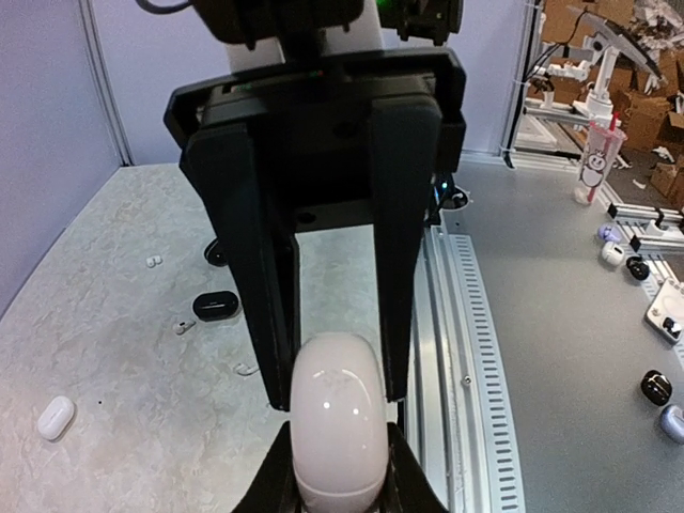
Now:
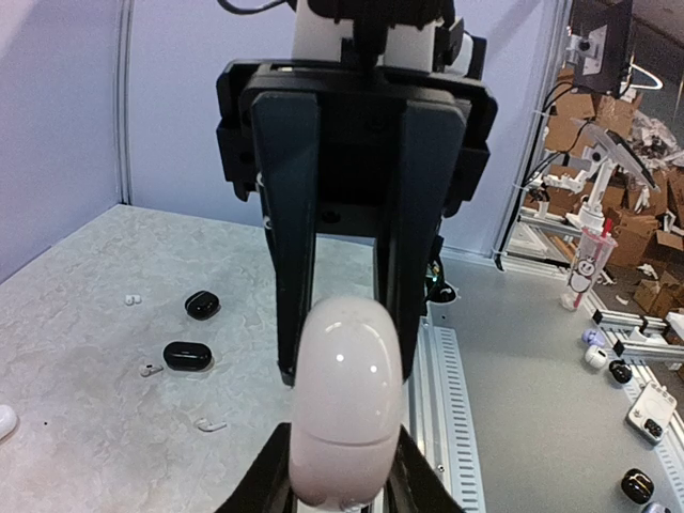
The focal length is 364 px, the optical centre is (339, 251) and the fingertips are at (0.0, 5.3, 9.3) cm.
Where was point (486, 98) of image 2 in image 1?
[452, 68]
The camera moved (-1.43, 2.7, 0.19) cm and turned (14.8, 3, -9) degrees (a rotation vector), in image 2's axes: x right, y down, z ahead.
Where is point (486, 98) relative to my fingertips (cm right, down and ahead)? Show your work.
Same point in image 1: (452, 68)
Lens distortion: large, but it has little effect on this depth
Without the rotation = (452, 68) rotated by (-14.8, -3, 9) degrees = (441, 192)
Shift in y = 192 − 98 = 94 px
Pixels from centre = 192 − 251 = -59 px
Depth = (focal length × move down − pixels from centre × move ahead) ÷ shift = (364 × 2.7 − (-59) × 0.19) ÷ 94 = (982.8 − (-11.21)) ÷ 94 = 994.01 ÷ 94 = 10.6 cm
Right of the camera ≈ 4.9 cm
Down from the camera ≈ -5.0 cm
Offset = (right, down, depth) − fingertips = (4.9, -5.0, 10.6) − (0.0, 5.3, 9.3) = (4.9, -10.3, 1.3) cm
Between the fingers? no
